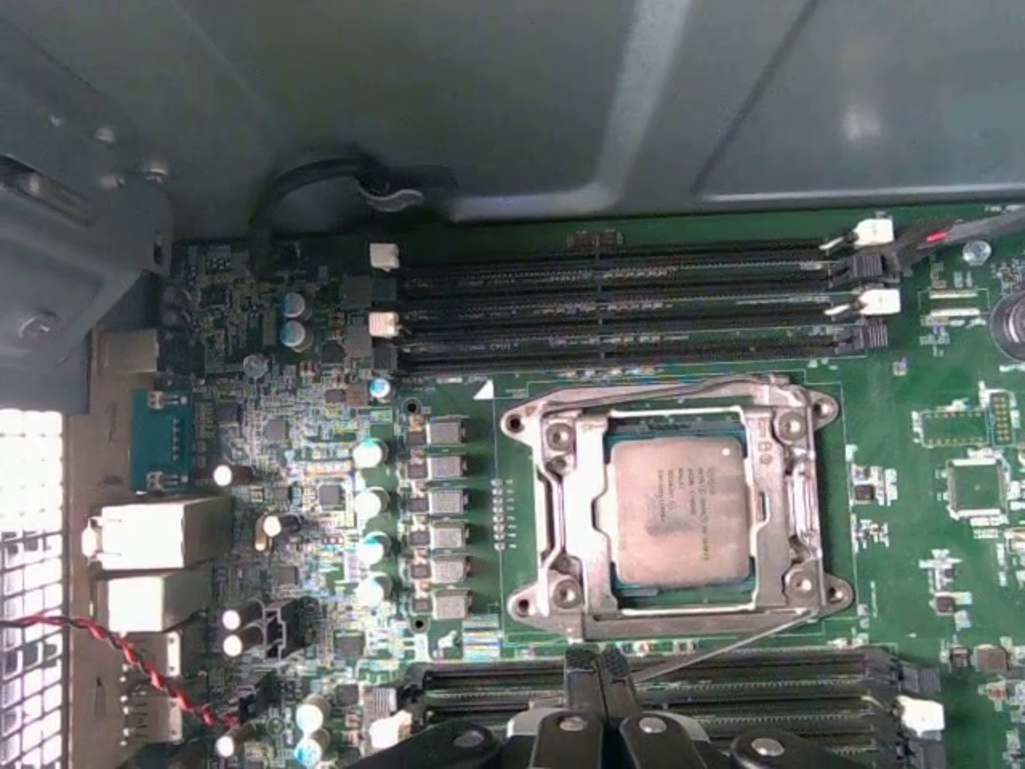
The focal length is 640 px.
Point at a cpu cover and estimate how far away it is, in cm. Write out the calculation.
Location: (780, 515)
Edges: (536, 517), (818, 504)
Size in pixels = √((818 - 536)² + (517 - 504)²) = 282 px
Real size ≈ 8.3 cm
Depth = focal length · real size / size in pixels = 640 · 8.3 / 282 = 18.8 cm
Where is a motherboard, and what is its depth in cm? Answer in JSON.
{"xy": [947, 529], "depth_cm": 18.9}
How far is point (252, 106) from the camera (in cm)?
13.4
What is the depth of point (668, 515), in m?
0.184
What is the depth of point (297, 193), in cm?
17.6
